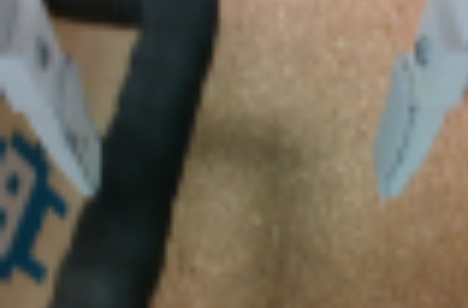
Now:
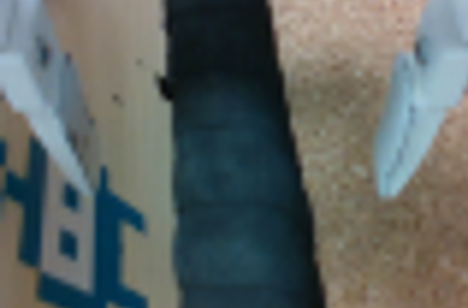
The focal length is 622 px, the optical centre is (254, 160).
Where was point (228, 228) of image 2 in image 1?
[95, 265]
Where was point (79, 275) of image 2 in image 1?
[0, 242]
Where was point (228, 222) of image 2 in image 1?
[97, 261]
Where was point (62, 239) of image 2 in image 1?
out of view
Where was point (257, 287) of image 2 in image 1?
out of view
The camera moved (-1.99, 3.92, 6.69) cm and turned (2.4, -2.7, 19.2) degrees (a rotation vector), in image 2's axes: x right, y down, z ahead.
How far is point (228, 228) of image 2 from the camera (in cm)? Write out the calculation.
Same point in image 1: (95, 265)
Lens distortion: small
Without the rotation = (95, 265) rotated by (-2.4, 2.7, -19.2) degrees = (171, 332)
Shift in y = 332 - 228 = 104 px
Pixels from centre = 332 - 160 = 172 px
Depth = (focal length * move down - pixels from centre * move ahead) / shift = (622 * 3.92 - 172 * 6.69) / 104 = (2438.24 - 1150.68) / 104 = 1287.56 / 104 = 12.4 cm
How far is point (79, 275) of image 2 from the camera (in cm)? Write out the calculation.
Same point in image 1: (0, 242)
Lens distortion: small
Without the rotation = (0, 242) rotated by (-2.4, 2.7, -19.2) degrees = (76, 340)
Shift in y = 340 - 275 = 65 px
Pixels from centre = 340 - 160 = 180 px
Depth = (focal length * move down - pixels from centre * move ahead) / shift = (622 * 3.92 - 180 * 6.69) / 65 = (2438.24 - 1204.2) / 65 = 1234.04 / 65 = 19.0 cm
